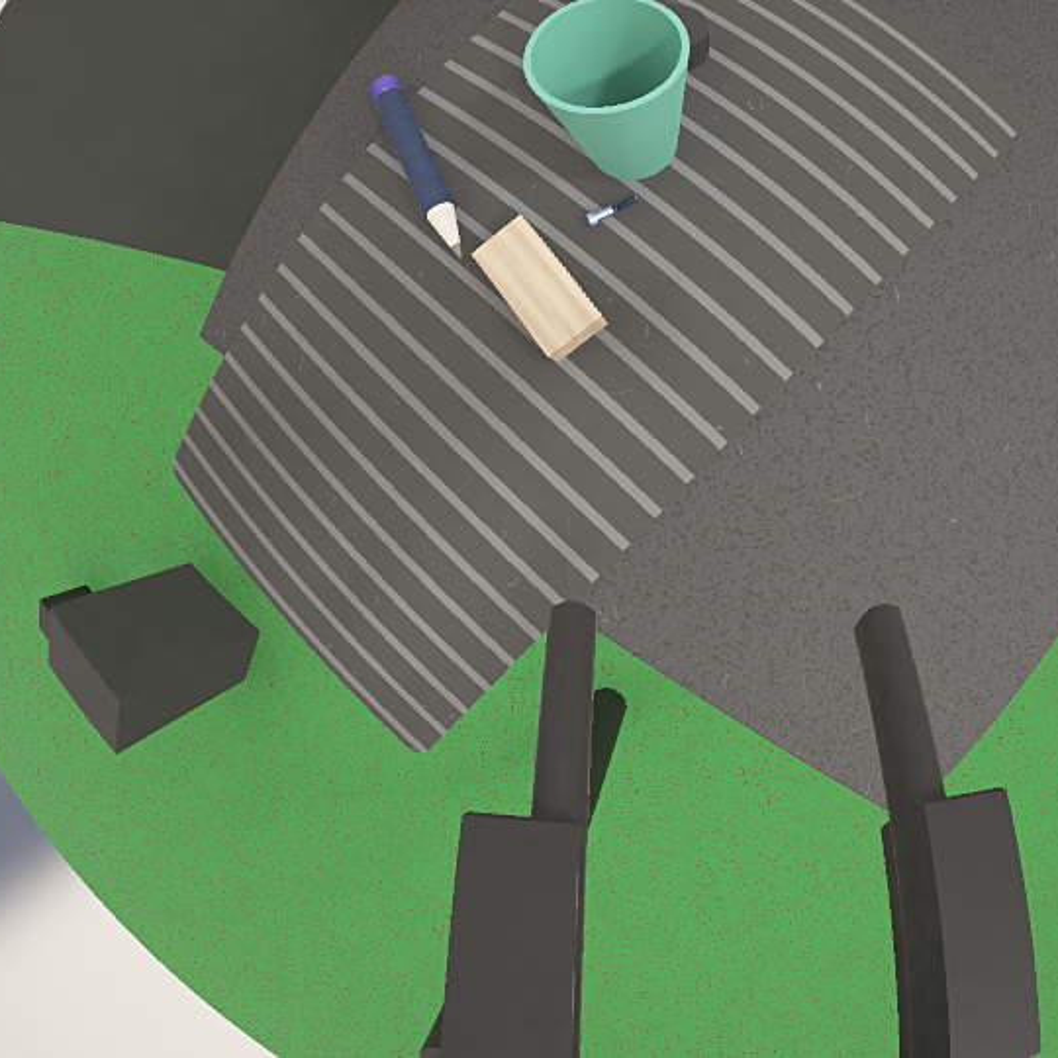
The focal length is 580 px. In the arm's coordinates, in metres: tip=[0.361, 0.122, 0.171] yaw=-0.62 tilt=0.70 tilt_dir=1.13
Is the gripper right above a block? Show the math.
Block: at (539, 288)
Going straight down, the gripper lands at: (718, 517)
Gap right in the image ≈ -0.088 m
Gap up in the image ≈ 0.109 m
Image right, in the arm's axes = (cos(yaw), sin(yaw)) = (cos(-0.62), sin(-0.62)) = (0.814, -0.581)
Image up, in the arm's axes = (-sin(yaw), cos(yaw)) = (0.581, 0.814)
Move = gap right × image right + gap up × image up = -0.088 × (0.814, -0.581) + 0.109 × (0.581, 0.814) = (-0.008, 0.140) m
New position = tip + move = (0.361, 0.122) + (-0.008, 0.140) = (0.353, 0.262) m
Length of the move = √((-0.008)² + 0.140²) = 0.140 m
Lined up (within 0.02 m)? 0.140 ≥ 0.02, so no
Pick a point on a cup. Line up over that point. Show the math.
Cup: at (614, 71)
Going straight down, the gripper lands at: (718, 517)
Gap right in the image ≈ -0.052 m
Gap up in the image ≈ 0.221 m
Image right, in the arm's axes = (cos(yaw), sin(yaw)) = (cos(-0.62), sin(-0.62)) = (0.814, -0.581)
Image up, in the arm's axes = (-sin(yaw), cos(yaw)) = (0.581, 0.814)
Move = gap right × image right + gap up × image up = -0.052 × (0.814, -0.581) + 0.221 × (0.581, 0.814) = (0.086, 0.210) m
New position = tip + move = (0.361, 0.122) + (0.086, 0.210) = (0.447, 0.332) m
Length of the move = √(0.086² + 0.210²) = 0.227 m
Already lined up (within 0.02 m)? 0.227 ≥ 0.02, so no
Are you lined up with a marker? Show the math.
Marker: at (416, 159)
Going straight down, the gripper lands at: (718, 517)
Gap right in the image ≈ -0.162 m
Gap up in the image ≈ 0.193 m
Image right, in the arm's axes = (cos(yaw), sin(yaw)) = (cos(-0.62), sin(-0.62)) = (0.814, -0.581)
Image up, in the arm's axes = (-sin(yaw), cos(yaw)) = (0.581, 0.814)
Move = gap right × image right + gap up × image up = -0.162 × (0.814, -0.581) + 0.193 × (0.581, 0.814) = (-0.020, 0.251) m
New position = tip + move = (0.361, 0.122) + (-0.020, 0.251) = (0.341, 0.373) m
Length of the move = √((-0.020)² + 0.251²) = 0.252 m
Lined up (within 0.02 m)? 0.252 ≥ 0.02, so no
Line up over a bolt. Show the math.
Bolt: at (610, 210)
Going straight down, the gripper lands at: (718, 517)
Gap right in the image ≈ -0.057 m
Gap up in the image ≈ 0.154 m
Image right, in the arm's axes = (cos(yaw), sin(yaw)) = (cos(-0.62), sin(-0.62)) = (0.814, -0.581)
Image up, in the arm's axes = (-sin(yaw), cos(yaw)) = (0.581, 0.814)
Move = gap right × image right + gap up × image up = -0.057 × (0.814, -0.581) + 0.154 × (0.581, 0.814) = (0.043, 0.158) m
New position = tip + move = (0.361, 0.122) + (0.043, 0.158) = (0.404, 0.280) m
Length of the move = √(0.043² + 0.158²) = 0.164 m
Already lined up (within 0.02 m)? 0.164 ≥ 0.02, so no
